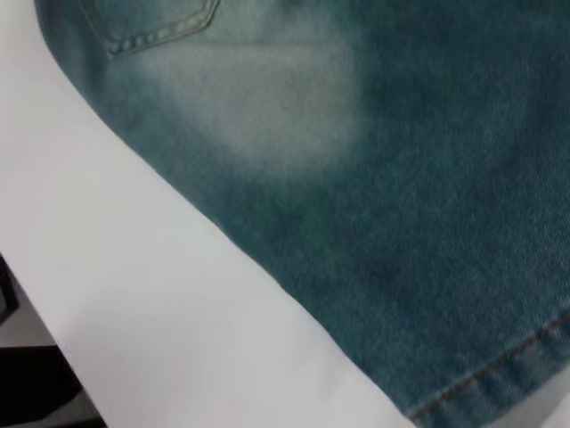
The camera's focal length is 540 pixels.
Tell me the distance from the viewpoint to the hem seen at (499, 375).
(1) 146mm
(2) 211mm
(2)
Tell me the distance from the viewpoint to the spot at pixel (438, 317).
(1) 121mm
(2) 65mm
(3) 417mm
(4) 225mm
(4)
Tell me the distance from the viewpoint to the spot at pixel (45, 41).
(1) 126mm
(2) 213mm
(3) 607mm
(4) 360mm
(4)
Tell me the distance from the viewpoint to the spot at pixel (61, 175).
(1) 2770mm
(2) 685mm
(3) 341mm
(4) 1378mm
(3)
Tell me the distance from the viewpoint to the spot at pixel (459, 255).
(1) 157mm
(2) 110mm
(3) 324mm
(4) 226mm
(4)
Tell me the distance from the viewpoint to the spot at pixel (334, 345).
(1) 114mm
(2) 238mm
(2)
Compared with the spot at pixel (226, 110), is the spot at pixel (41, 103) farther from the camera?
(1) Yes
(2) No
(1)
Please determine how far apart the hem seen at (499, 375) and the spot at pixel (438, 317) are.
(1) 132mm
(2) 64mm
(3) 31mm
(4) 274mm
(3)
